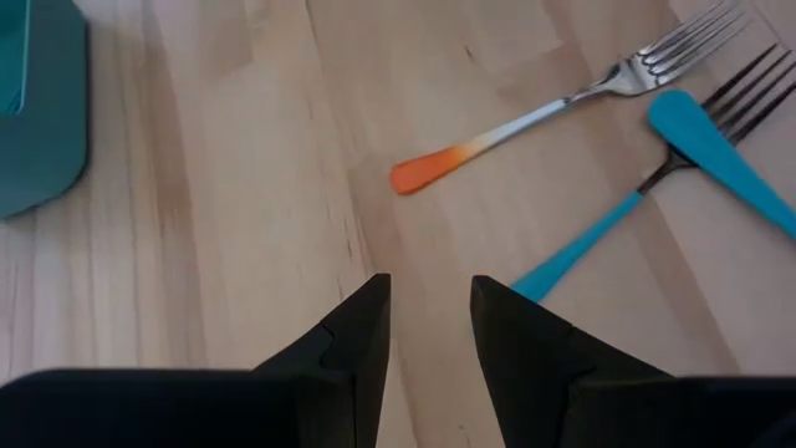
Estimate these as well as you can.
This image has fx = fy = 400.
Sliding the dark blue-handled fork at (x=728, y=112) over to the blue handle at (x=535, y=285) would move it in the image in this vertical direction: down.
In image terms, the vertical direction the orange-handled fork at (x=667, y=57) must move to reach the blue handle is down.
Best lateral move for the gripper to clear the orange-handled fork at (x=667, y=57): left.
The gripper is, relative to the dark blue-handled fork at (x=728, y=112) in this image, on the left.
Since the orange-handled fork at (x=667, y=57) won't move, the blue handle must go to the right in the image to meet it.
